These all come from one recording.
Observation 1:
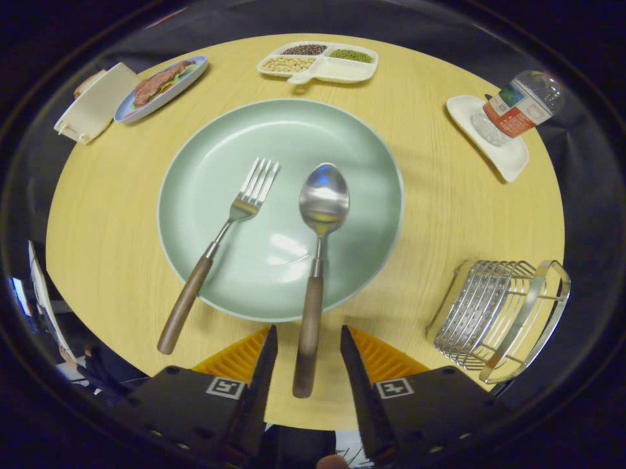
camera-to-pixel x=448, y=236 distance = 16 cm.
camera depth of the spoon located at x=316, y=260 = 15 cm.
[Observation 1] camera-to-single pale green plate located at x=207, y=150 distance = 17 cm.
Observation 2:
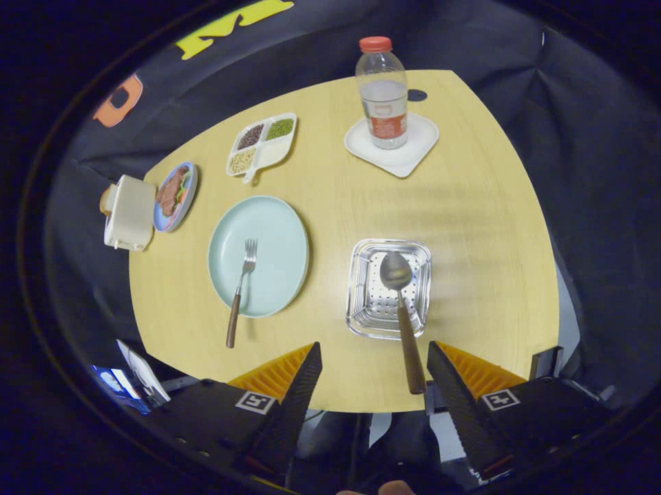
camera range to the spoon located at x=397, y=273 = 24 cm.
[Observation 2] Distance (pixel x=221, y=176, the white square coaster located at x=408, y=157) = 40 cm.
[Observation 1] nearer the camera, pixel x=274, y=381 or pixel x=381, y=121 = Pixel x=274, y=381.
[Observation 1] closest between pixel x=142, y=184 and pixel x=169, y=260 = Pixel x=169, y=260.
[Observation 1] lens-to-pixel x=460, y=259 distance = 16 cm.
